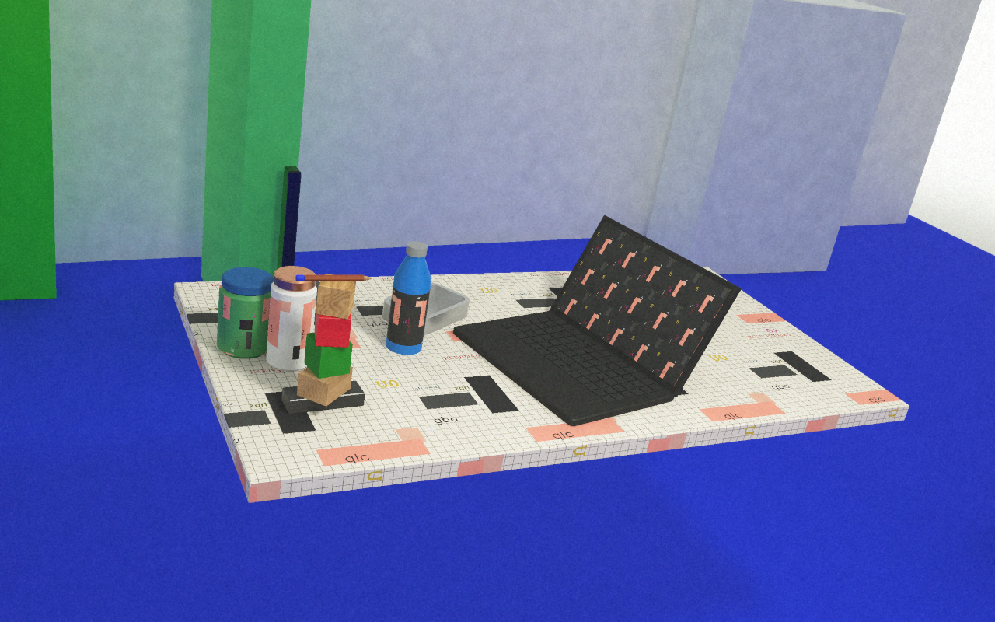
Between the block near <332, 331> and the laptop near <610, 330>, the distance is 0.51 m.
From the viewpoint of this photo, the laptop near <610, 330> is 1.59 m away.
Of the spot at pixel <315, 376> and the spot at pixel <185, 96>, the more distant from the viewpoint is the spot at pixel <185, 96>.
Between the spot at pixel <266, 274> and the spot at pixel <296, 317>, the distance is 0.09 m.
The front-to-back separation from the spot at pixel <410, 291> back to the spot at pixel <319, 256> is 2.58 m.
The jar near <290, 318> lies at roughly 1.35 m from the camera.
